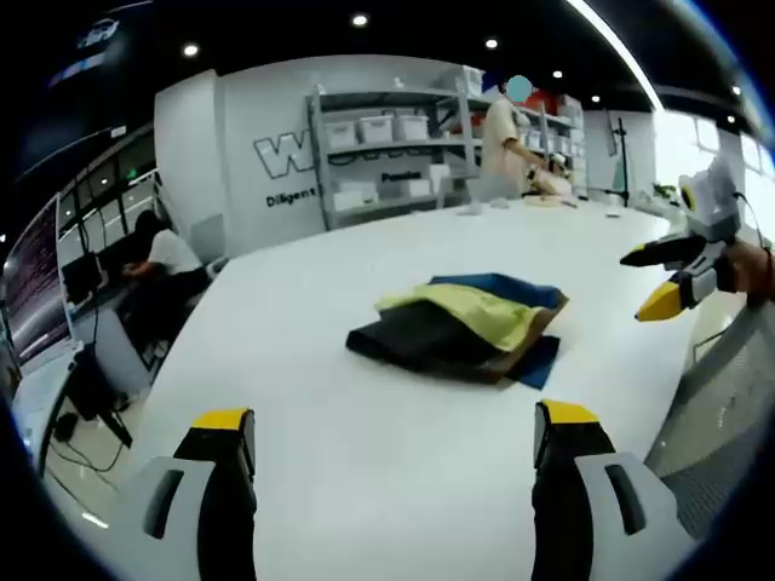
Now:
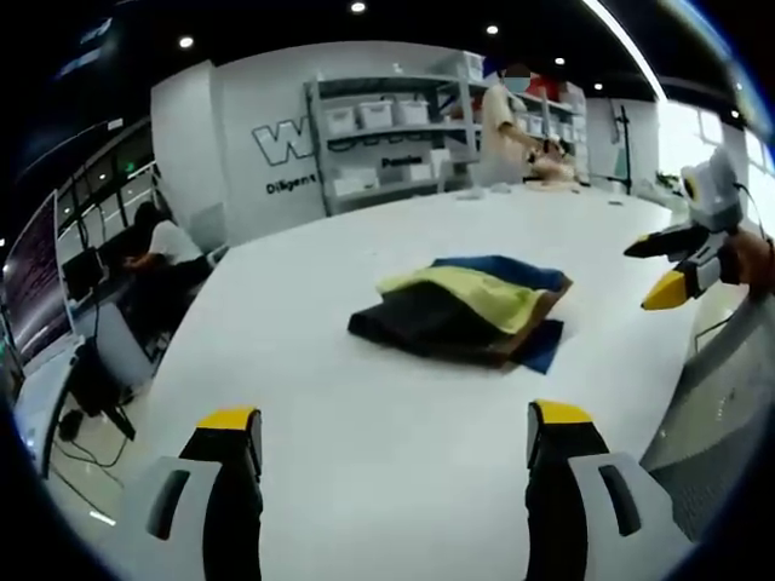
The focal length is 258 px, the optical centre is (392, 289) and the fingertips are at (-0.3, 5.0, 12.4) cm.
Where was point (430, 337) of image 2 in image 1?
[427, 354]
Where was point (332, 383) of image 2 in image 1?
[329, 397]
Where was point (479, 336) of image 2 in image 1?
[475, 354]
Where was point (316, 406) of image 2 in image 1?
[313, 418]
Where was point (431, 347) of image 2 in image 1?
[428, 365]
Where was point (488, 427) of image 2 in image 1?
[484, 442]
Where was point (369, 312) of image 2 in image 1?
[367, 330]
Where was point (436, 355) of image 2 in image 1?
[433, 372]
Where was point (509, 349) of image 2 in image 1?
[504, 366]
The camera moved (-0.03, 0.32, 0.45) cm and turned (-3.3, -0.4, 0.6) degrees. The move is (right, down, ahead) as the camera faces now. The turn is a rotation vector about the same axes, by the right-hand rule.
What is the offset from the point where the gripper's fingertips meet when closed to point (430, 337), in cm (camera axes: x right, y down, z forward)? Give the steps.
Same point in image 1: (427, 354)
Lens distortion: small
With the camera's turn undone = (427, 354) rotated by (3.3, 0.4, -0.6) degrees = (429, 338)
Shift in x = 429 − 430 = -1 px, too small to triangulate
Estimated depth ≈ 27.3 cm
Right of the camera = (x − centre x) × depth / focal length = (430 − 392) × 27.3 / 258 = 4.0 cm
Down from the camera = (y − centre y) × depth / focal length = (337 − 289) × 27.3 / 258 = 5.1 cm
From the fingertips = (right, down, depth) − fingertips = (4.0, 5.1, 27.3) − (-0.3, 5.0, 12.4) = (4.3, 0.1, 14.9) cm
Between the fingers? no
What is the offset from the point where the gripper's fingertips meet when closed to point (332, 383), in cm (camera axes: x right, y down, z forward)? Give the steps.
Same point in image 1: (329, 397)
Lens distortion: small
With the camera's turn undone = (329, 397) rotated by (3.3, 0.4, -0.6) degrees = (333, 380)
Shift in y = 380 − 383 = -3 px, too small to triangulate
Estimated depth ≈ 26.5 cm
Right of the camera ≈ -6.6 cm
Down from the camera ≈ 10.2 cm
From the fingertips = (right, down, depth) − fingertips = (-6.6, 10.2, 26.5) − (-0.3, 5.0, 12.4) = (-6.3, 5.2, 14.1) cm
Between the fingers? no
